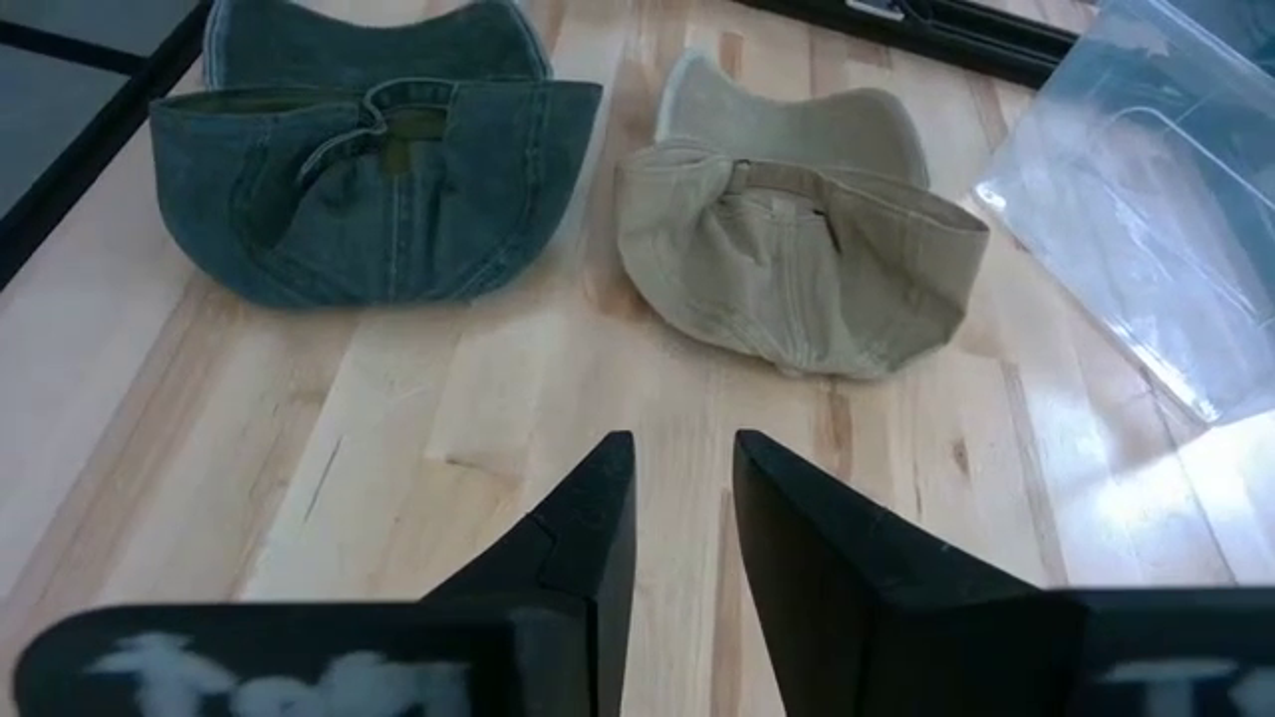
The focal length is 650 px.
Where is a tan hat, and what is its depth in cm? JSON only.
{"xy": [839, 130], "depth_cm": 40.9}
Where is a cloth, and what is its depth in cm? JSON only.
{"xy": [275, 42], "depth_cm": 34.0}
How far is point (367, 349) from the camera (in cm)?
29.2
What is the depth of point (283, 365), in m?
0.280
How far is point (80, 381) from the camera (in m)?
0.258
